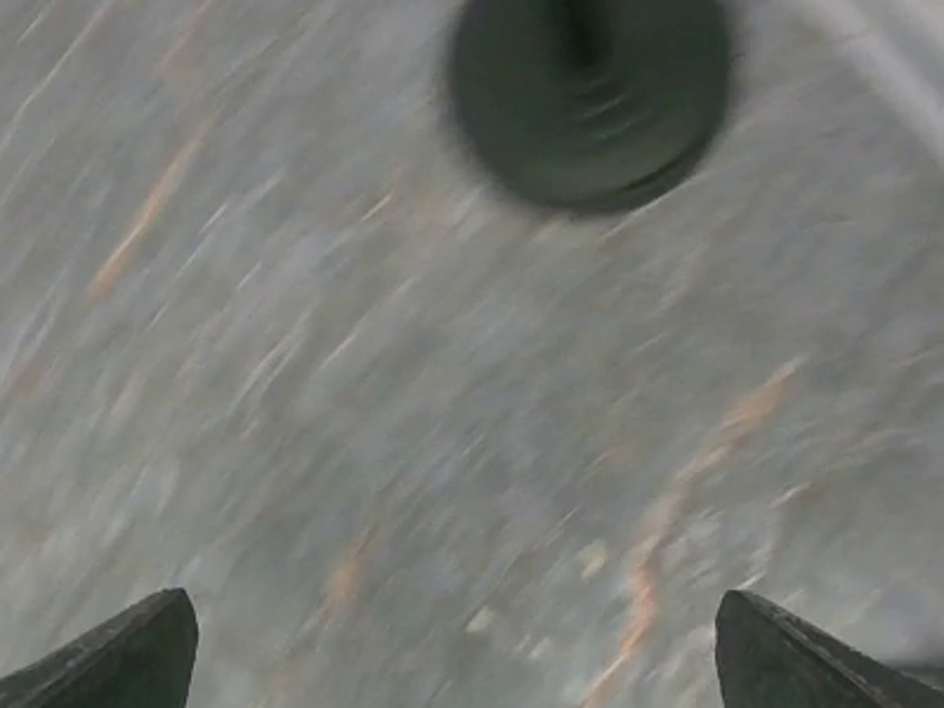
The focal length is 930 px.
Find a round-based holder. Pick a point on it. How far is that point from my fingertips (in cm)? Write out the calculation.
Where the fingertips would meet: at (453, 612), depth: about 14.9 cm
Round-based holder: at (588, 93), depth: about 33.9 cm
Forward = object depth - fingertip depth = 33.9 - 14.9 = 19.0 cm
Right of the fingertips: about 4.7 cm
Down from the fingertips: about -16.4 cm
Total distance = sqrt(forward^2 + right^2 + down^2) = sqrt(19.0^2 + 4.7^2 + (-16.4)^2) = 25.5 cm
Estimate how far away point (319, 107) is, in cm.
37.7
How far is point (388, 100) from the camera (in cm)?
37.1
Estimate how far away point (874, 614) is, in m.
0.31
